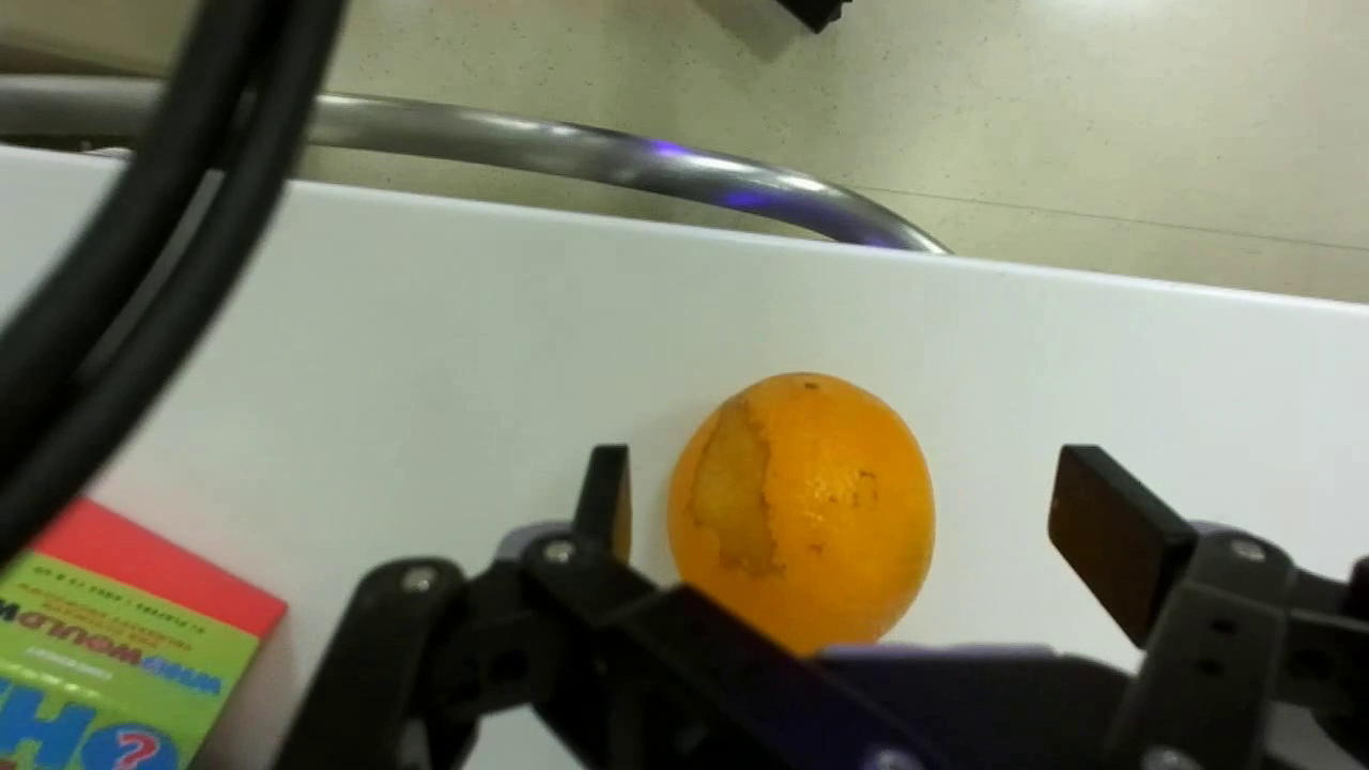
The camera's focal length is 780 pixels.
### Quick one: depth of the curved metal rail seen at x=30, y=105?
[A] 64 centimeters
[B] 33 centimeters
[B]

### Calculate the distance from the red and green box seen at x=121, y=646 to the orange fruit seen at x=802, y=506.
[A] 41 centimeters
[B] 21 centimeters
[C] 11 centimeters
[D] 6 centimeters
[B]

